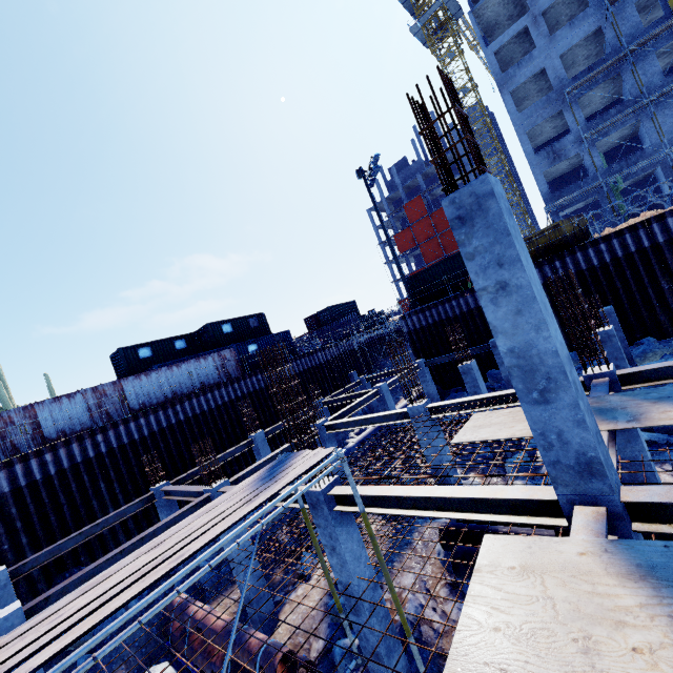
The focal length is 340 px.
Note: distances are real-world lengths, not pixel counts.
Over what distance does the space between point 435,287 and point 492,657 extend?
2309cm

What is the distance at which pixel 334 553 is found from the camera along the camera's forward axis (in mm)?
7242

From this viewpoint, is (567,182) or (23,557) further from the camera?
(567,182)

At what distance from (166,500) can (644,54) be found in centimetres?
4251

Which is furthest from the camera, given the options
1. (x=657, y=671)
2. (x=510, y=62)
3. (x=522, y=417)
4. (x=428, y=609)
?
(x=510, y=62)

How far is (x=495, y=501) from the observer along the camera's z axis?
503 centimetres

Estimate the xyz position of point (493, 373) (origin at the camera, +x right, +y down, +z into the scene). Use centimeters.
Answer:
(972, 231, 2080)

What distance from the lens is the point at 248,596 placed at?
33.8 feet

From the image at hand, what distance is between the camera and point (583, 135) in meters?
27.0

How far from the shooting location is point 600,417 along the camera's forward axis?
592cm

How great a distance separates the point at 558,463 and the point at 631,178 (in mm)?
34167

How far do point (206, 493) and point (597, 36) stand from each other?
144 feet

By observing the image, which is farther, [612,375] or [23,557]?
[23,557]

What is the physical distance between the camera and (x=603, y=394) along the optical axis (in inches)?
272

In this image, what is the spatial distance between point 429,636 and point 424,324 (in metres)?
18.0

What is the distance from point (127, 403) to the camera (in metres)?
20.0

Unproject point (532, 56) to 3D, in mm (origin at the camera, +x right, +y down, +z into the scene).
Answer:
(17038, -24347, 29234)

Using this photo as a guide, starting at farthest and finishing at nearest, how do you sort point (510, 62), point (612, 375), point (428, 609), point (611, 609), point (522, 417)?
point (510, 62) → point (428, 609) → point (612, 375) → point (522, 417) → point (611, 609)

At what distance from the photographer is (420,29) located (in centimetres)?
4412

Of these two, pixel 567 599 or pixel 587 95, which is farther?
pixel 587 95

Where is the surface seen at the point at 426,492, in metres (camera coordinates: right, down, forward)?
(1.53, 2.66, 5.73)

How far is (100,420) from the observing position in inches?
742

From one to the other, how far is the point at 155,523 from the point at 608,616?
19.8 m
